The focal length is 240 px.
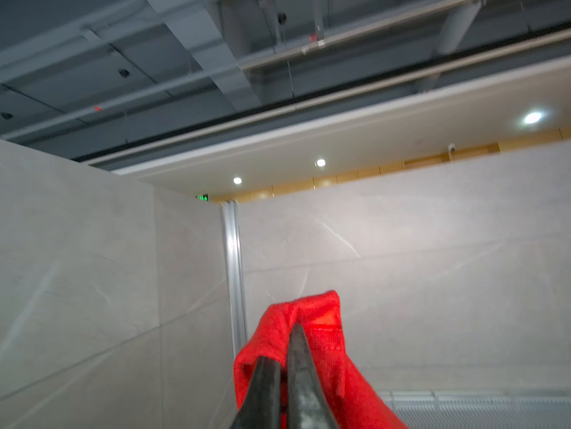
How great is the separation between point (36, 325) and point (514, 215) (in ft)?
3.004

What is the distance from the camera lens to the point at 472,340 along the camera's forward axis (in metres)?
0.587

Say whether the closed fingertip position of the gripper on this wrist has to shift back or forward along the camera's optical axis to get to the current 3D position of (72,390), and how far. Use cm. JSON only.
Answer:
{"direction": "forward", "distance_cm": 20.8}

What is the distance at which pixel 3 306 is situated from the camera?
0.834 ft

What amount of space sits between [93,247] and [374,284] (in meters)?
0.609

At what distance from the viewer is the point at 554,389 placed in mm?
549

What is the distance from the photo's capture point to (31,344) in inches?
10.71

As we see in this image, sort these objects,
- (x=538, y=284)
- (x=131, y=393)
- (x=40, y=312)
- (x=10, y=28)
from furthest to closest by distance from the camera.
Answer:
(x=10, y=28), (x=538, y=284), (x=131, y=393), (x=40, y=312)

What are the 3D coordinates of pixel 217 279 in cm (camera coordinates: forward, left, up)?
(67.9, 19.1, -16.8)

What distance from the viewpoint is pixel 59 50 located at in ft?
5.575

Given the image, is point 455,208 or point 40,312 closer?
point 40,312

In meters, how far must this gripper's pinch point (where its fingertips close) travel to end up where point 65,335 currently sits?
0.358

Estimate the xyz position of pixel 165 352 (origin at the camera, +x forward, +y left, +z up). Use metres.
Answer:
(0.457, 0.225, -0.241)

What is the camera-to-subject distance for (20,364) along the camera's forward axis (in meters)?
0.261

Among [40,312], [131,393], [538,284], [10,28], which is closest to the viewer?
[40,312]

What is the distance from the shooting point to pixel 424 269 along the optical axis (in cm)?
62.2

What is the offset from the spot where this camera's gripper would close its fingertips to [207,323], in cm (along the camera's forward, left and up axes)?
(50.4, 19.3, -20.1)

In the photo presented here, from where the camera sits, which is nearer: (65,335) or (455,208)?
(65,335)

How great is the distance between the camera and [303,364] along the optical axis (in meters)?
0.073

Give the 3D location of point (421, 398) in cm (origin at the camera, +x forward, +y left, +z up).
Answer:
(58.4, -32.3, -40.7)

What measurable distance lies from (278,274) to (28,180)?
545 mm

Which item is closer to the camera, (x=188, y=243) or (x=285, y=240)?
(x=188, y=243)

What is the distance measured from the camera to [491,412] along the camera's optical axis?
539 millimetres

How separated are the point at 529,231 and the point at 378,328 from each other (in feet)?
1.397

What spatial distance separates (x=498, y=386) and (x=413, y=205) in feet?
1.415

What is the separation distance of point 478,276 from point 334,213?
14.82 inches

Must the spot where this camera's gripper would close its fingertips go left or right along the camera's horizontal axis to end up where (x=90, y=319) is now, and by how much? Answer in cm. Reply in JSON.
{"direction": "left", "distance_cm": 27.0}
